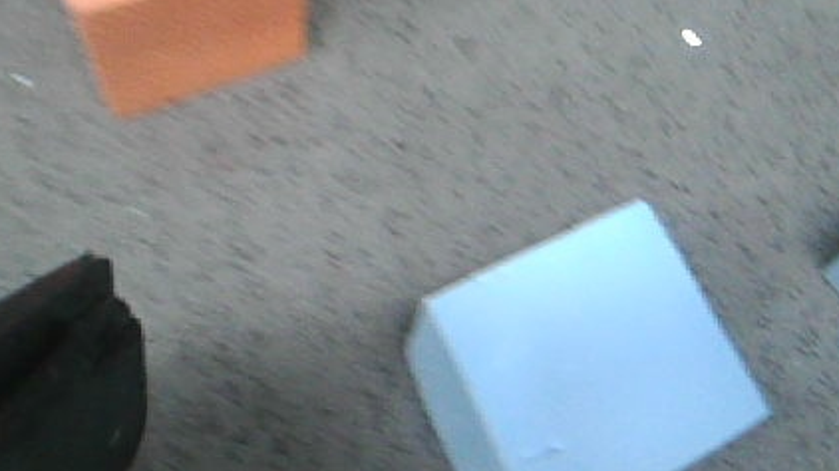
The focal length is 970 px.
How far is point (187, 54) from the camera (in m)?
0.28
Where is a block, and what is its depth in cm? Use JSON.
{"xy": [579, 370], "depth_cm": 22.1}
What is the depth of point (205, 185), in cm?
28.7
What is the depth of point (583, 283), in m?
0.23
